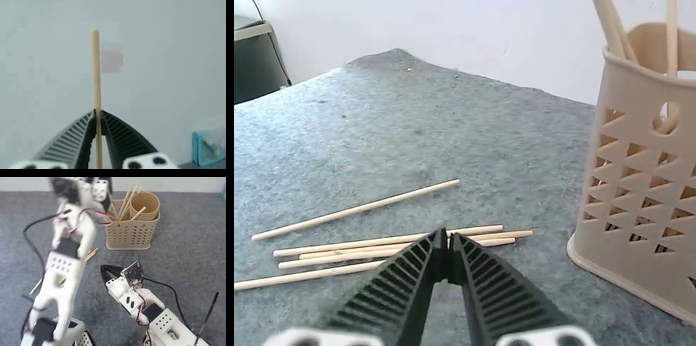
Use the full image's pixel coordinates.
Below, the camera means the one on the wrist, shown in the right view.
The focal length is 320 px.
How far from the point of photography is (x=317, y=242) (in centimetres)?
27.7

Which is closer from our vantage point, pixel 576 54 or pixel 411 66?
pixel 576 54

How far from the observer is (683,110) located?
0.487 feet

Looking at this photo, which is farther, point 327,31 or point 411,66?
point 327,31

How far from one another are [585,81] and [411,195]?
0.321 m

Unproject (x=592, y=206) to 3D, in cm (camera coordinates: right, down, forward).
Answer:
(7.9, 2.2, 21.2)

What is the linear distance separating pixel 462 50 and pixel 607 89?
0.494m

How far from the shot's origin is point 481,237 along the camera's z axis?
0.876 feet

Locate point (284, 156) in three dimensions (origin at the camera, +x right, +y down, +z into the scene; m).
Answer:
(-0.221, -0.020, 0.385)

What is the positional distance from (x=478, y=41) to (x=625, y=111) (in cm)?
46.5

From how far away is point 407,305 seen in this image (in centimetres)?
8.8

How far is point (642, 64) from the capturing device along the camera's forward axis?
21.1 cm

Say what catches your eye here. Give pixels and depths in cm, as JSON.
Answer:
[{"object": "white wall", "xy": [486, 30], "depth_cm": 55.4}]

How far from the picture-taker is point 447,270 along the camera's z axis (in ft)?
0.414

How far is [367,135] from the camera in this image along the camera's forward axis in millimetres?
410

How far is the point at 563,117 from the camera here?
16.22 inches

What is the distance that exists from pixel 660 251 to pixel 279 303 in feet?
0.859

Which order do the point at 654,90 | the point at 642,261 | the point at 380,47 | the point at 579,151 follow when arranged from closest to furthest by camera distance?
the point at 654,90 → the point at 642,261 → the point at 579,151 → the point at 380,47
